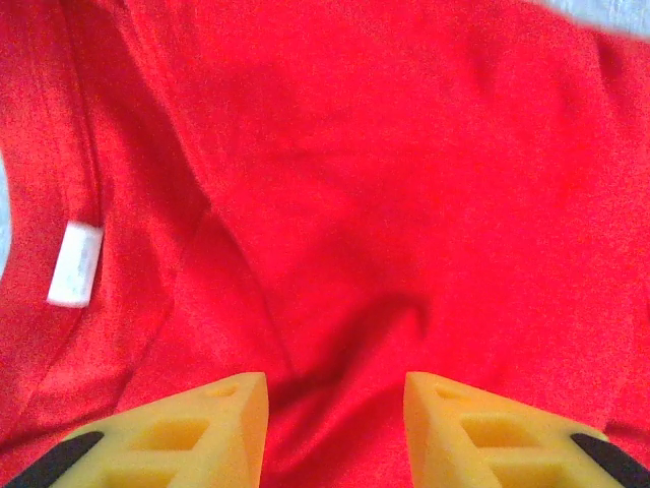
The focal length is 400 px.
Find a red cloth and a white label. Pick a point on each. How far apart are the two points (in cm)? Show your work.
Red cloth: at (346, 195), depth ≈ 14.0 cm
White label: at (71, 289), depth ≈ 13.3 cm
Difference across the image ≈ 9.8 cm
Depth difference = 14.0 - 13.3 = 0.7 cm
Total distance = √(difference across the image² + depth difference²) = √(9.8² + 0.7²) = 9.8 cm
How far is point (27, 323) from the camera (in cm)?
13.2
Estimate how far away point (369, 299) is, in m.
0.15
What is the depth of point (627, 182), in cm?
15.9
